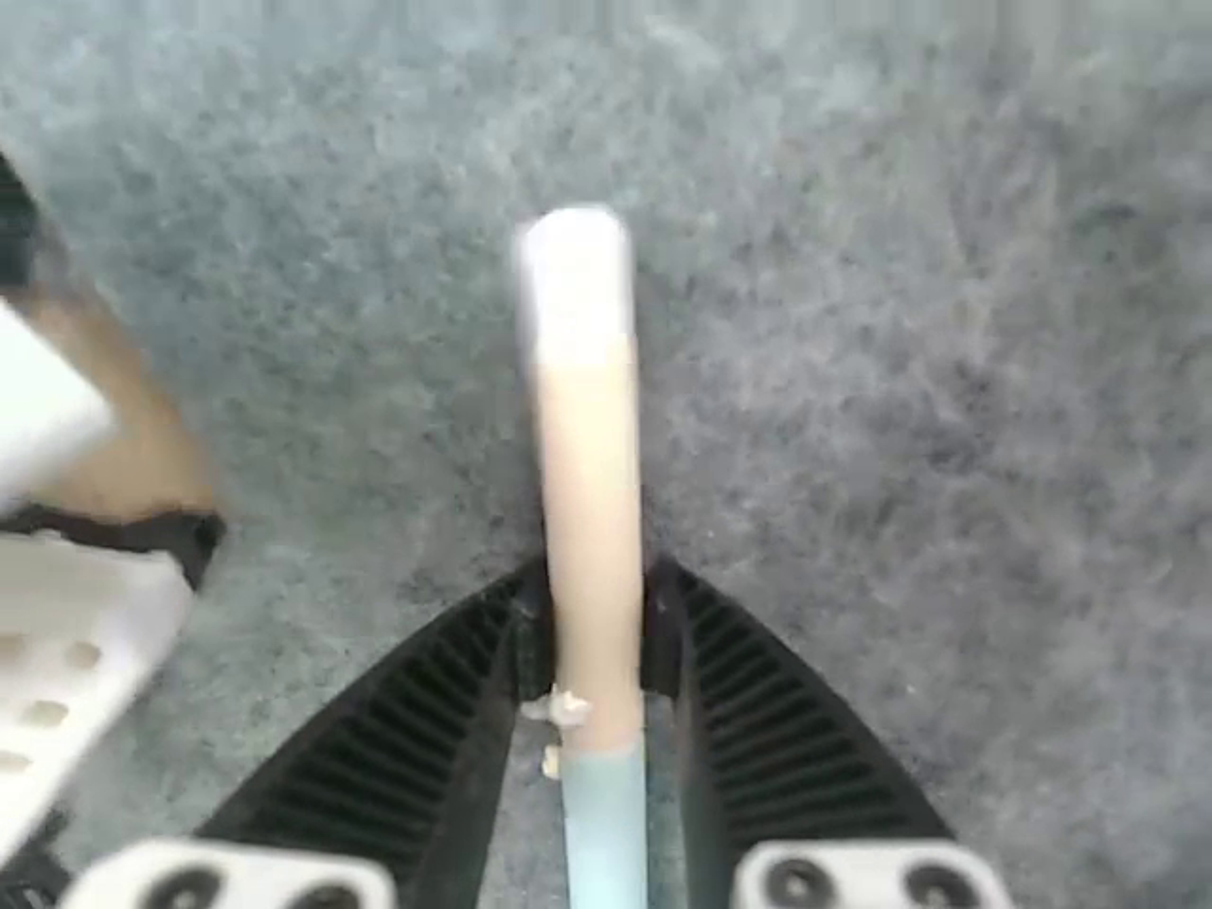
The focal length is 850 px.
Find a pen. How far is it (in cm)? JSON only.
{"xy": [582, 455], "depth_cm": 12.6}
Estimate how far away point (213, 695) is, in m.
0.167
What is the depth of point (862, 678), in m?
0.157
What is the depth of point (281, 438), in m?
0.147
